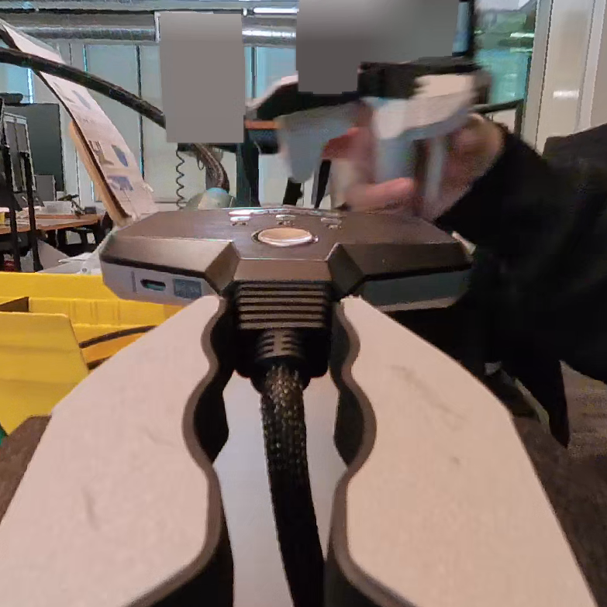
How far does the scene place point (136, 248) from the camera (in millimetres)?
168

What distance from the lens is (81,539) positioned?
70mm

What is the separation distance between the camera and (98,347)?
2.077 ft

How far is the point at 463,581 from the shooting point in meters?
0.068
